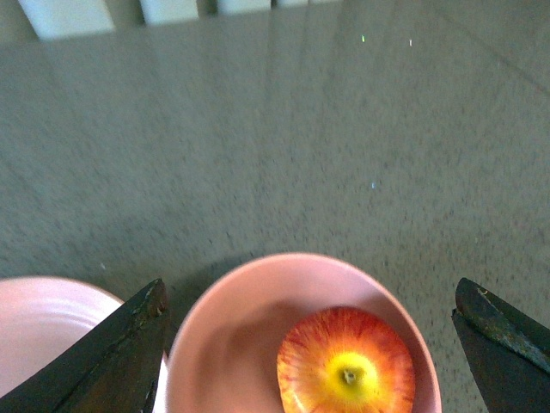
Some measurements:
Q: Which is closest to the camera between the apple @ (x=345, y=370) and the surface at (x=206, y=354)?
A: the apple @ (x=345, y=370)
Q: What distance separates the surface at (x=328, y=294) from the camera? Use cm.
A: 21.3 centimetres
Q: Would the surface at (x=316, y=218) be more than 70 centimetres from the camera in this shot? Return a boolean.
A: false
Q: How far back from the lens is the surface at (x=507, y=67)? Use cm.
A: 45.1 centimetres
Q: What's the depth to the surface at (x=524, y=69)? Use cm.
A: 45.1 centimetres
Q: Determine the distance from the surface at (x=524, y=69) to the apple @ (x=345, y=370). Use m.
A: 0.493 metres
